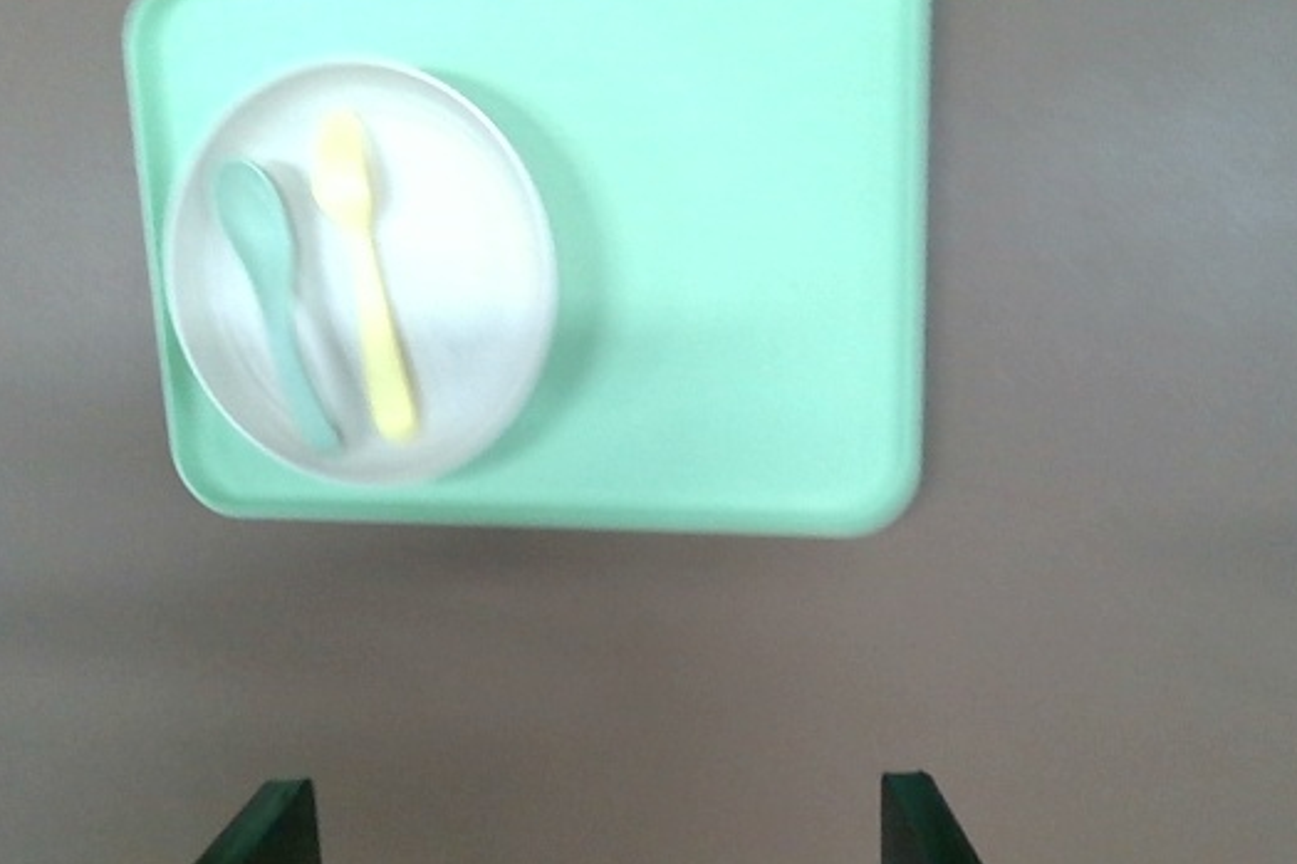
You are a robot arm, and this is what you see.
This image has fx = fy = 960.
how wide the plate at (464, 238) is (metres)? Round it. 0.18
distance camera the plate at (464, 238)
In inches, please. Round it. 17
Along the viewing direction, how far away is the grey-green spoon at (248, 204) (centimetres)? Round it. 44
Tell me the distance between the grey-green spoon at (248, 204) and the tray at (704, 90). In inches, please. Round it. 8
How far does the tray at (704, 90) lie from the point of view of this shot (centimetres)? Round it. 41
